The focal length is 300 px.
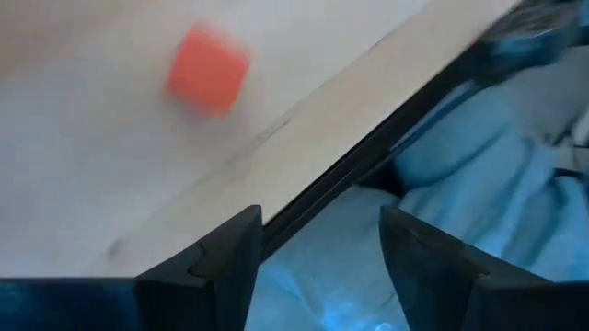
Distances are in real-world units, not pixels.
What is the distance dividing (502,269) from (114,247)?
0.182 meters

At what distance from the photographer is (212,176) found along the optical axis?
0.186 meters

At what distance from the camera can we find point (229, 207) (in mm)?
195

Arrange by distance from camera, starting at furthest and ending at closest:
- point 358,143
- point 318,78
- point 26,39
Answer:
1. point 358,143
2. point 318,78
3. point 26,39

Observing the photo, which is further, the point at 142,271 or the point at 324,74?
the point at 324,74

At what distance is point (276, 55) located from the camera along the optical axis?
0.188 m

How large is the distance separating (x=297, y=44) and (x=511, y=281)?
17.5 centimetres

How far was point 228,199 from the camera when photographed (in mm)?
194

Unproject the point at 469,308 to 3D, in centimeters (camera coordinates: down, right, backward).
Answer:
(2.9, 3.6, -6.1)

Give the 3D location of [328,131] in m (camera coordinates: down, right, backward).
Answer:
(-0.026, 0.023, -0.218)

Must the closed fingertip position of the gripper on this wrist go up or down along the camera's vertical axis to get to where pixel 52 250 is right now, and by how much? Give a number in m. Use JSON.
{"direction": "down", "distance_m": 0.024}

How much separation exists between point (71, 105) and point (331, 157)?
0.524ft

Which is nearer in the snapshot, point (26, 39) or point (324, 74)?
point (26, 39)

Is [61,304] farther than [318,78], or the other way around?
[318,78]

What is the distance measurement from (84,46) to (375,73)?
0.600 feet

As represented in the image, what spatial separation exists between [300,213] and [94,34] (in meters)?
0.161

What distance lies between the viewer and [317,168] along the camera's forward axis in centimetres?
22.0

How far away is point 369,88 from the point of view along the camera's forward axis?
227mm

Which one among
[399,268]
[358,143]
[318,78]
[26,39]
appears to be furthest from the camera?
[358,143]

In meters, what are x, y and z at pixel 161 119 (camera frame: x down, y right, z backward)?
(-0.027, -0.075, -0.166)

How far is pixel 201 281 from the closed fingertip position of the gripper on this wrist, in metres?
0.060

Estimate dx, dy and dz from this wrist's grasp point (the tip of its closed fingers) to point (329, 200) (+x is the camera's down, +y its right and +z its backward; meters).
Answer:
(0.006, 0.016, -0.122)

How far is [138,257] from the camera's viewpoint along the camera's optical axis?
6.87 inches

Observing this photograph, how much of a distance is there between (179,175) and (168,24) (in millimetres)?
83

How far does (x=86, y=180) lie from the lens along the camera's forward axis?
0.508 feet

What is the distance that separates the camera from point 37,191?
0.480ft

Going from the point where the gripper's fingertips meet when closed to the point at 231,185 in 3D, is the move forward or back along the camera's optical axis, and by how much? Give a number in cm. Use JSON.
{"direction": "forward", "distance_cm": 8.3}
